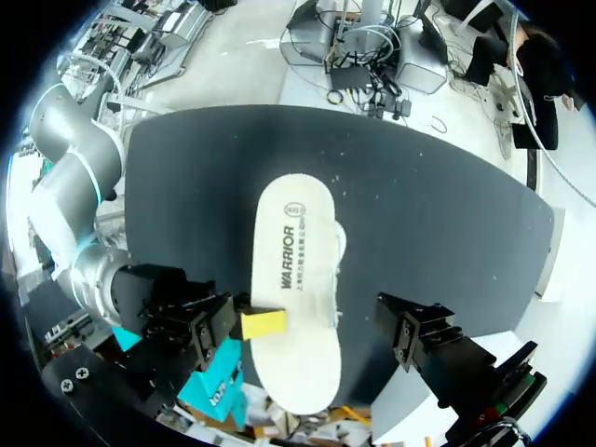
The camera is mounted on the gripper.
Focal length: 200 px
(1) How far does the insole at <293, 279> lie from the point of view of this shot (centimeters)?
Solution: 15.8
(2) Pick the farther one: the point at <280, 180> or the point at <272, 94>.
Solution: point at <272, 94>
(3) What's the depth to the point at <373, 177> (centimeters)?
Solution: 26.8
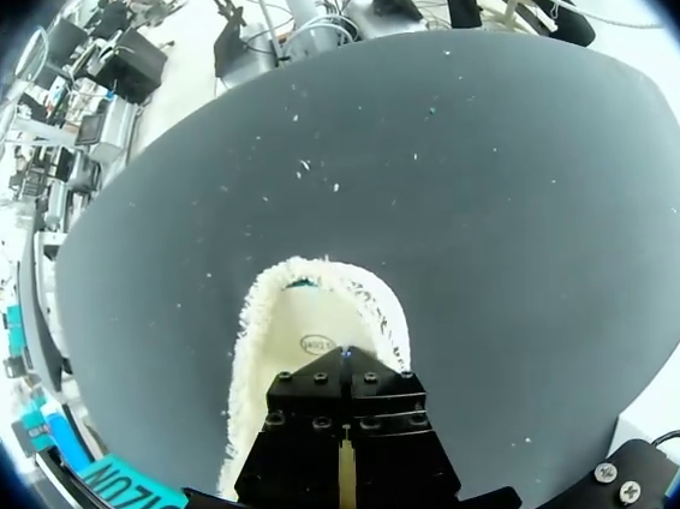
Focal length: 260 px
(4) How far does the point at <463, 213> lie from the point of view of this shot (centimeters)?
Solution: 12.9
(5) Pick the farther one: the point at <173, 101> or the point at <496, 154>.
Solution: point at <173, 101>
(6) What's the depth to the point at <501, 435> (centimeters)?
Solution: 11.4
